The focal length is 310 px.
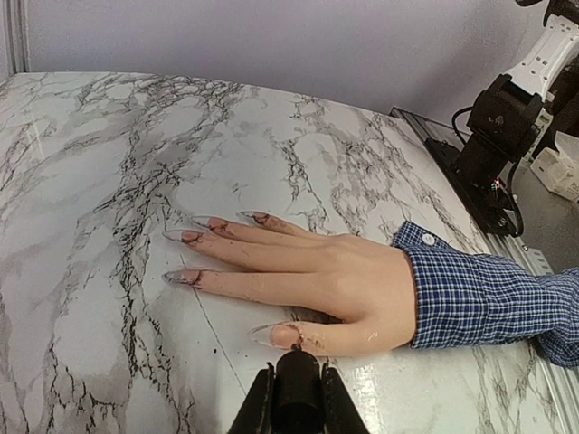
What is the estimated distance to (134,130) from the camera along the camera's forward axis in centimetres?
27.7

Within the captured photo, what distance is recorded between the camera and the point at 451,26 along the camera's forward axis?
410 millimetres

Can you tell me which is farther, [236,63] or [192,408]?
[236,63]

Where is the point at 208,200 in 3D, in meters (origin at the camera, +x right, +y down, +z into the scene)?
(-0.068, -0.018, 0.233)

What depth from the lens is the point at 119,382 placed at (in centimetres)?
12.4

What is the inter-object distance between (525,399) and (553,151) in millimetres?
612

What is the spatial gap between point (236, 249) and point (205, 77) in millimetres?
390

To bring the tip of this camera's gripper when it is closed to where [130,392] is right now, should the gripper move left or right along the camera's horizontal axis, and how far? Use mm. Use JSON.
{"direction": "left", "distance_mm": 84}

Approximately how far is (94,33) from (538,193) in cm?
87.4

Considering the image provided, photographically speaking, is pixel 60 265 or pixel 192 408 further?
pixel 60 265

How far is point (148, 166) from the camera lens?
243 mm

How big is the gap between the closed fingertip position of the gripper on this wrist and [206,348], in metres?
0.08

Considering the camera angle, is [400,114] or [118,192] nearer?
[118,192]

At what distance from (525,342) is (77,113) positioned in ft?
1.70

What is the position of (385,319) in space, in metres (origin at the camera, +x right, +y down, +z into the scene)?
(0.051, 0.054, 0.162)

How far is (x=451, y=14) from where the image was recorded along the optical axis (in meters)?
0.39

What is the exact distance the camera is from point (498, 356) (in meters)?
0.19

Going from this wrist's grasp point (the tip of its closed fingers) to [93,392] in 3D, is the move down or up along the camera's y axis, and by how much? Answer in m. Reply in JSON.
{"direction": "down", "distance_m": 0.033}

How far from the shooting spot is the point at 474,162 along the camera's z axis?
347mm

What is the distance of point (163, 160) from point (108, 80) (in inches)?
9.22

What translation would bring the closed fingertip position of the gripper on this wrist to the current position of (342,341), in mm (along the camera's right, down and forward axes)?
(24, 9, 58)

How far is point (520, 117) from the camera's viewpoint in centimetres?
26.9

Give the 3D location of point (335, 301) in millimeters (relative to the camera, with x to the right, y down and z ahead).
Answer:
(22, 43, 164)

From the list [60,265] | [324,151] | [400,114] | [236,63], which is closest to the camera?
[60,265]

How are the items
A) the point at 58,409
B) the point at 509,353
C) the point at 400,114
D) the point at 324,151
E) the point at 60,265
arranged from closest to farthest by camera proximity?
the point at 58,409
the point at 60,265
the point at 509,353
the point at 324,151
the point at 400,114

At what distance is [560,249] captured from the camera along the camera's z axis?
0.35m

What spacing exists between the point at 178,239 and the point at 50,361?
0.383ft
